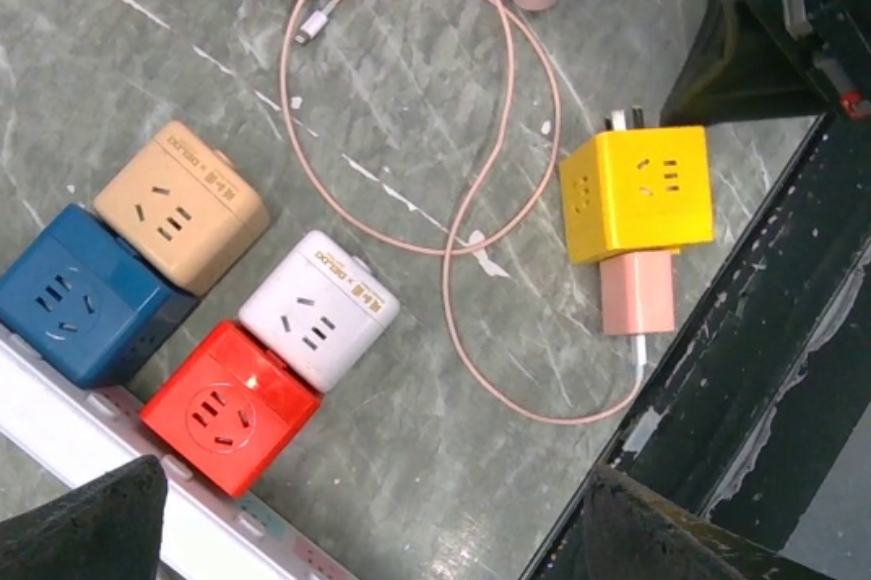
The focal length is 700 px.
Would it be wrong to say the yellow plastic cube socket is in the left half of the picture?
yes
Counting pixel columns from the left edge, does the pink rectangular plug come after the middle column?
yes
If the robot kept only the right half of the image, would the yellow plastic cube socket still be visible?
yes
